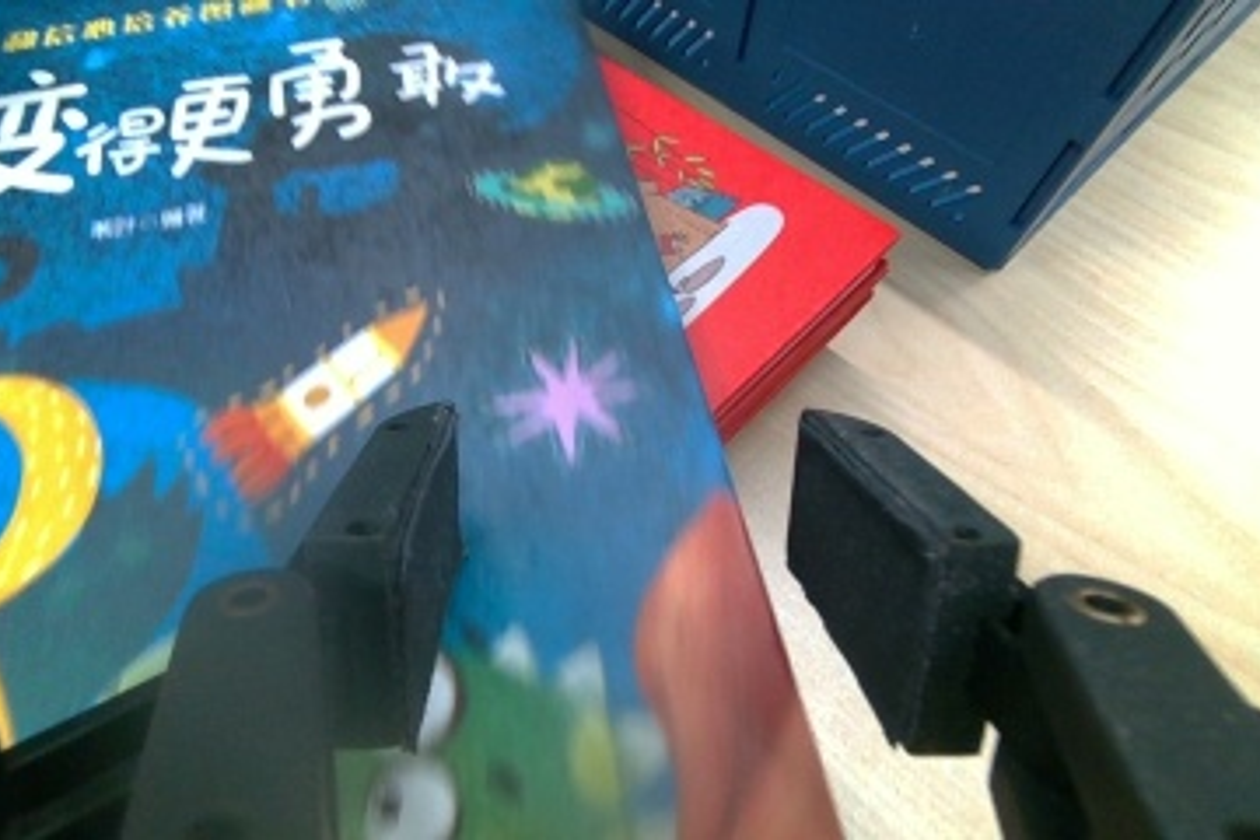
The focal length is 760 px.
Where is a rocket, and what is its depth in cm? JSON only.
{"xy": [264, 435], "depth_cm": 10.4}
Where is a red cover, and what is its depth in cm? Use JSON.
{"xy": [775, 246], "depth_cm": 14.5}
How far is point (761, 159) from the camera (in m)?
0.157
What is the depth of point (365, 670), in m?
0.069
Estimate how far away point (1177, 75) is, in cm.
20.0
